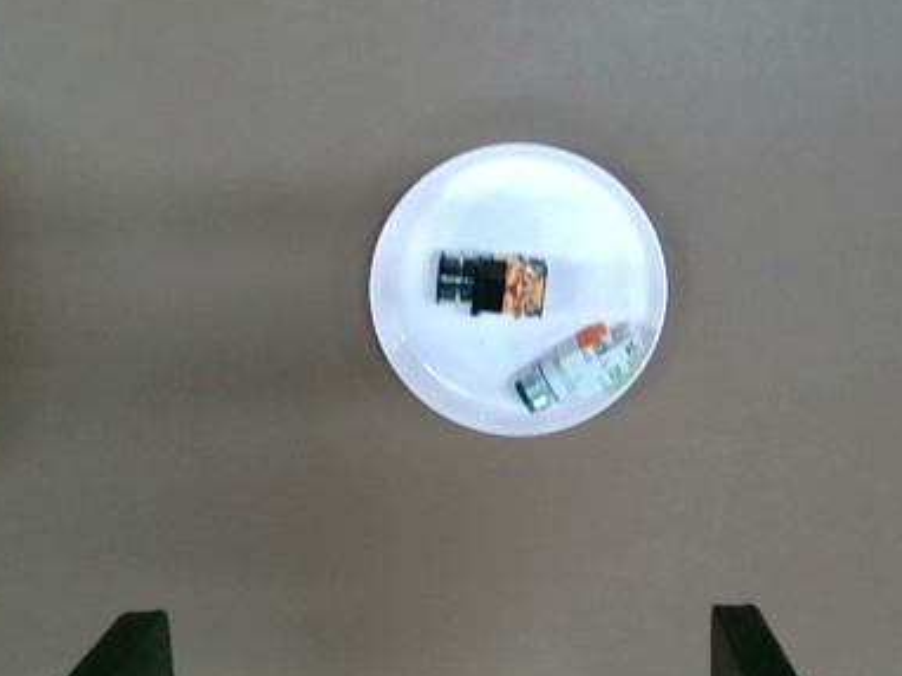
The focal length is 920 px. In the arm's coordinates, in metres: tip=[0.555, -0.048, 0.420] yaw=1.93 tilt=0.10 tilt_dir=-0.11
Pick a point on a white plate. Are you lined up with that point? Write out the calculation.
White plate: pixel (530, 199)
Where the gripper would land: (507, 251)
Error right in the image ≈ 0.014 m
Error up in the image ≈ 0.032 m
Image right, in the arm's axes = (cos(yaw), sin(yaw)) = (cos(1.93), sin(1.93)) = (-0.352, 0.936)
Image up, in the arm's axes = (-sin(yaw), cos(yaw)) = (-0.936, -0.352)
Move = error right * image right + error up * image up = 0.014 * (-0.352, 0.936) + 0.032 * (-0.936, -0.352) = (-0.035, 0.002) m
Goal = tip + move = (0.555, -0.048) + (-0.035, 0.002) = (0.520, -0.046) m
Distance to move = sqrt((-0.035)^2 + 0.002^2) = 0.035 m
Lined up (within 0.02 m)? 0.035 >= 0.02, so no
